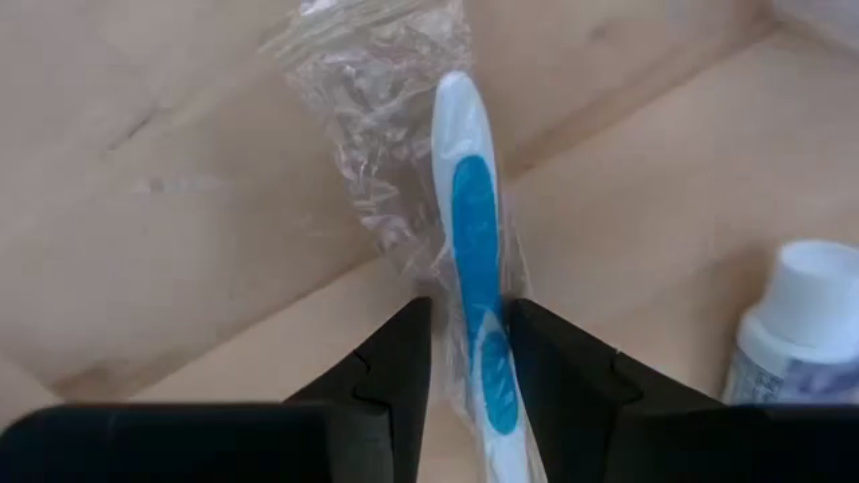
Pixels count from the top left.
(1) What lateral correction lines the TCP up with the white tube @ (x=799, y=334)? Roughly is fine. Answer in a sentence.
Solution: That's 3 inches to the right.
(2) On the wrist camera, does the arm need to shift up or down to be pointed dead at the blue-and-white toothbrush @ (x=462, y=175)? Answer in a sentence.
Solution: Move the hand up.
